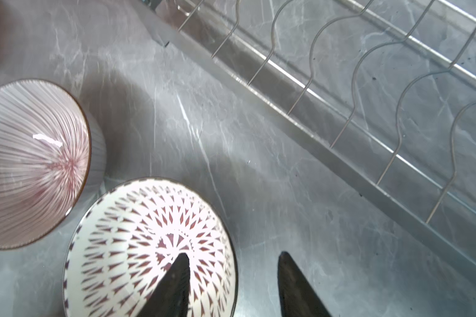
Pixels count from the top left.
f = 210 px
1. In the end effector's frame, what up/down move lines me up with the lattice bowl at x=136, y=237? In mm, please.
55mm down.
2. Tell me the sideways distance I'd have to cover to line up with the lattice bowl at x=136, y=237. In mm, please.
83mm left.
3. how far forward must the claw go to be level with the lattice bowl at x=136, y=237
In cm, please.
6.1cm.
